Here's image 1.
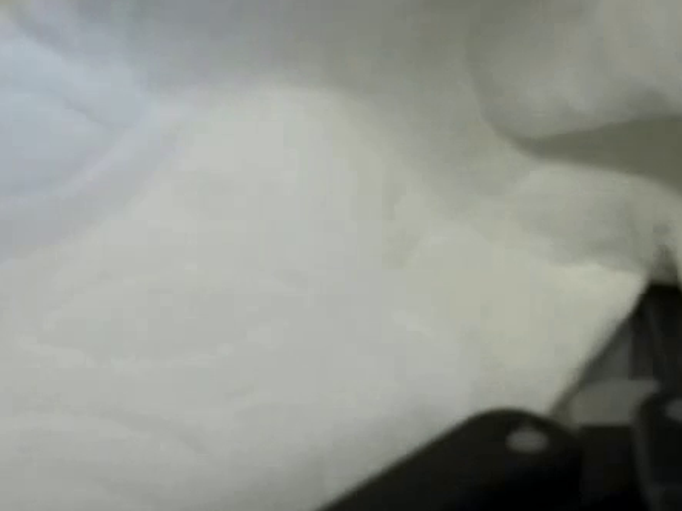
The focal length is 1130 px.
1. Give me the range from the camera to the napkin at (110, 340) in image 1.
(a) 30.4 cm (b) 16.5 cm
b
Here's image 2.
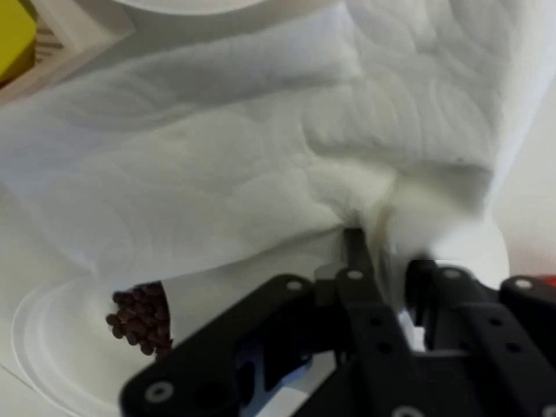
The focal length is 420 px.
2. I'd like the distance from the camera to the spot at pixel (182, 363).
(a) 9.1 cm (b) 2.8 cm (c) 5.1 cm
a
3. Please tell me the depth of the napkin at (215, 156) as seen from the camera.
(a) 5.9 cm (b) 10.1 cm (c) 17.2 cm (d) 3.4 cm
c
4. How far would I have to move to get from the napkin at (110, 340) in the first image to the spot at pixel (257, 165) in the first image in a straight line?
3.2 cm
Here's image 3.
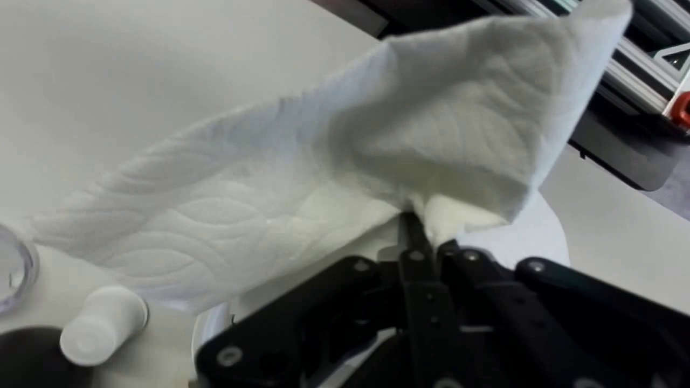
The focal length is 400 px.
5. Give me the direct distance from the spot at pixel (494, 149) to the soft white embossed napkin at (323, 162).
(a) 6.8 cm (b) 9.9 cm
a
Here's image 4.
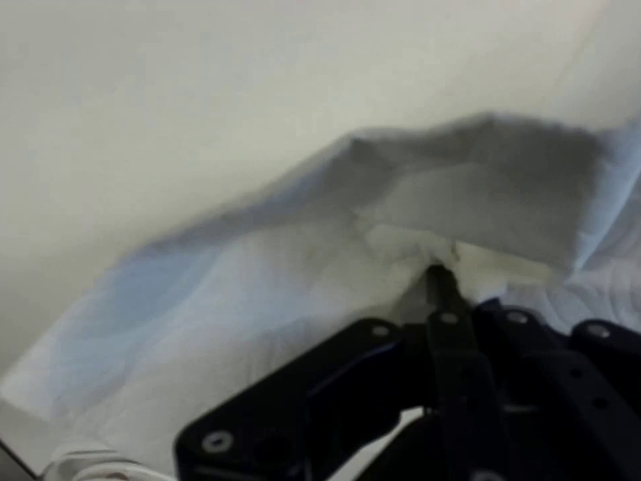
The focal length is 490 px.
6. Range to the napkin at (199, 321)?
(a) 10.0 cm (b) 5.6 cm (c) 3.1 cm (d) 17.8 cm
d
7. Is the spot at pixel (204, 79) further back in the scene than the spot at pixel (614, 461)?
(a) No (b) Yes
b
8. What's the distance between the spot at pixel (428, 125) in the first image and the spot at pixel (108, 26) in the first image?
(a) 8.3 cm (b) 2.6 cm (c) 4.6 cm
c
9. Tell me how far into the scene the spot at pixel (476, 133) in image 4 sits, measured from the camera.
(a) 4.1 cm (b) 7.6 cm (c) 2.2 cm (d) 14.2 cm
d
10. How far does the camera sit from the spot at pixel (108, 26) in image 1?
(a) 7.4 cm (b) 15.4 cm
b
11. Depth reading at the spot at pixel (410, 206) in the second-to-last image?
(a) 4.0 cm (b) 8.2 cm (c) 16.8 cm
c
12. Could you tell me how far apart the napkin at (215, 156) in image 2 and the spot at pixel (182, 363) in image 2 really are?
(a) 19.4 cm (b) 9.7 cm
b
